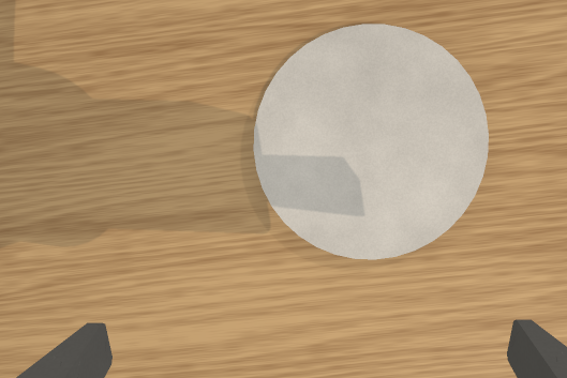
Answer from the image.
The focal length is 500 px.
Q1. Is 0.2 m more than the distance from the fingertips to the coaster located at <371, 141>? Reply YES or NO.
A1. YES

Q2. Is 0.075 m more than the distance from the fingertips to point <524, 110>? Reply YES or NO.
A2. NO

Q3. Is 0.3 m more than the distance from the fingertips to point <509, 70>? Reply YES or NO.
A3. YES

Q4. Is 0.07 m more than the distance from the fingertips to point <49, 308>? Reply YES or NO.
A4. NO

